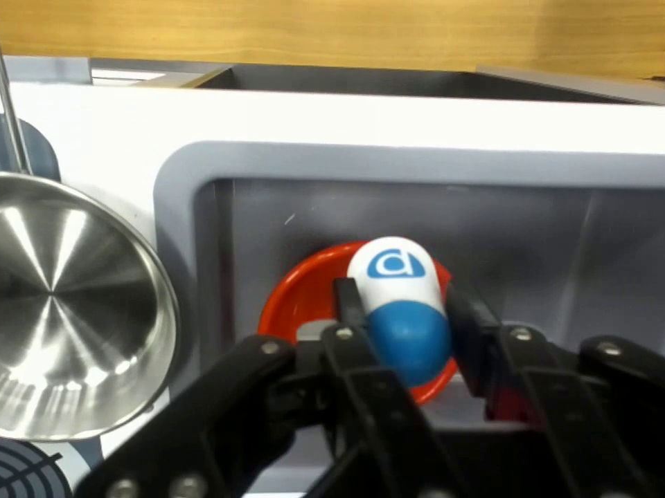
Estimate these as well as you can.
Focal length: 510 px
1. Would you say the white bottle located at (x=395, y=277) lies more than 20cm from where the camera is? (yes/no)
No.
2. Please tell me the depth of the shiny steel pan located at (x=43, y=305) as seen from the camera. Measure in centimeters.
About 22.0cm.
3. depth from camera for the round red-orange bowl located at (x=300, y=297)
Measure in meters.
About 0.268m.
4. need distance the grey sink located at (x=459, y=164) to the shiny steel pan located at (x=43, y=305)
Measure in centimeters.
About 18.9cm.
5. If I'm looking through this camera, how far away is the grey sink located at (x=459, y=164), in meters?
About 0.211m.
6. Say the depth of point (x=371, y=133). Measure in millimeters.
About 204mm.
